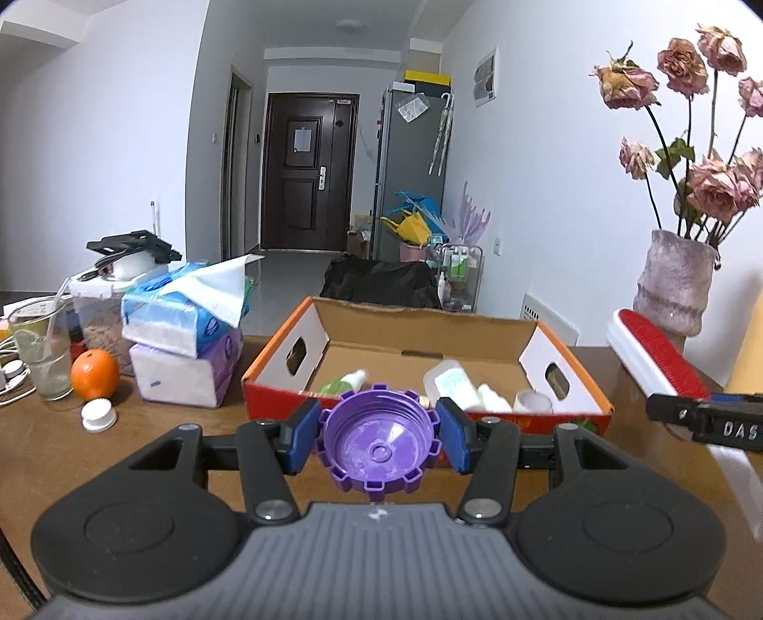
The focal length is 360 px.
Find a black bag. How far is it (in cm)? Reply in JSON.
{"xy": [353, 278], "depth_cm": 149.6}
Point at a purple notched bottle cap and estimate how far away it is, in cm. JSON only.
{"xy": [377, 440], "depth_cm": 14.8}
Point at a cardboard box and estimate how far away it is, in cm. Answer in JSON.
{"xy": [329, 338], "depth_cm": 50.7}
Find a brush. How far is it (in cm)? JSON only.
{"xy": [644, 352], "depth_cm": 21.0}
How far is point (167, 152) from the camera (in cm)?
206.0
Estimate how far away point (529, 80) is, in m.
1.320
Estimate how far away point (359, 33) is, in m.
3.017
